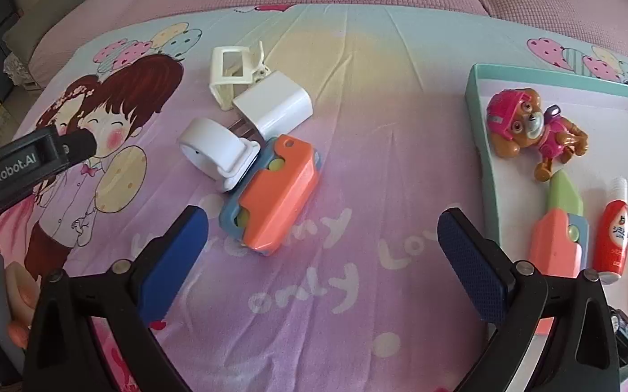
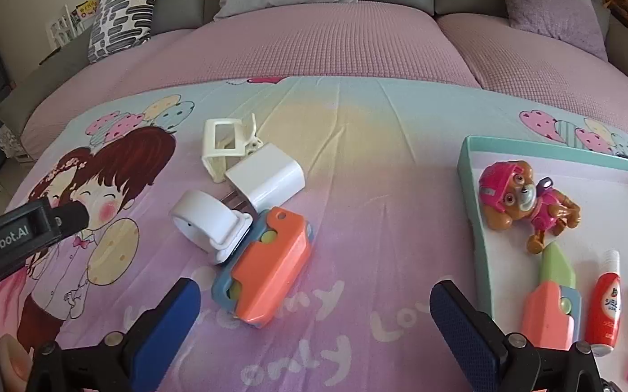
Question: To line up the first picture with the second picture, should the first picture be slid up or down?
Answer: Down.

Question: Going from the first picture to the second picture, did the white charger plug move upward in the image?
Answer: No.

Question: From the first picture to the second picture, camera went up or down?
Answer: Up.

